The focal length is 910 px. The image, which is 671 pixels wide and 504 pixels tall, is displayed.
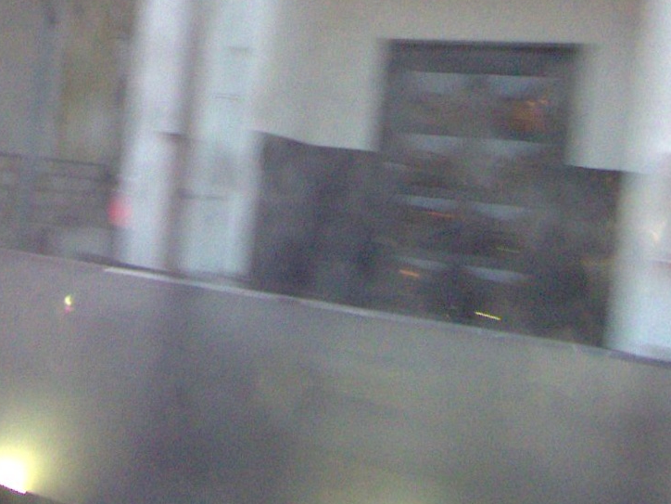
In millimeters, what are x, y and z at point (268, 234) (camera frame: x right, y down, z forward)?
(-400, -96, 5410)

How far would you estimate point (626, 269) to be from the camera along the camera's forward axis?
4.86 m

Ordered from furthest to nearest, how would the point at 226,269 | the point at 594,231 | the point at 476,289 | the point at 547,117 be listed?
the point at 547,117 → the point at 476,289 → the point at 594,231 → the point at 226,269

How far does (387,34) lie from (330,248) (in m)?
1.36

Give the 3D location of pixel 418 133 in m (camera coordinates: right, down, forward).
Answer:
(0.50, -0.73, 6.05)

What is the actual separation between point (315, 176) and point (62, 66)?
6668mm

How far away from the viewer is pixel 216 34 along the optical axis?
5.25m

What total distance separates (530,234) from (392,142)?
0.98 metres

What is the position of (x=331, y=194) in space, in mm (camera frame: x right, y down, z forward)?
(-43, -365, 6125)

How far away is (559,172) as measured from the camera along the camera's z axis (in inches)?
233

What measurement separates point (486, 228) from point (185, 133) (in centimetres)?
223

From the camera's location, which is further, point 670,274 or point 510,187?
point 510,187

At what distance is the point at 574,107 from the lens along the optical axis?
5840mm

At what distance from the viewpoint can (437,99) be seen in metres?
7.49

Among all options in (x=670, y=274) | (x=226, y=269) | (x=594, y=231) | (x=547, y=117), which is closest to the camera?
(x=670, y=274)

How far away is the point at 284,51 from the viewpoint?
17.7 ft

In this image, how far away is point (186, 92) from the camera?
5.19m

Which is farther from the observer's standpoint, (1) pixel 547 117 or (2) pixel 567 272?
(1) pixel 547 117

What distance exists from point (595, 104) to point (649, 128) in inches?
43.1

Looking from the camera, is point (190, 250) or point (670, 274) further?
point (190, 250)

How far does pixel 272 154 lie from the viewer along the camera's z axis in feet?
17.7

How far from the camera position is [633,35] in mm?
5656

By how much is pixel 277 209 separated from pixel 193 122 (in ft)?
2.40
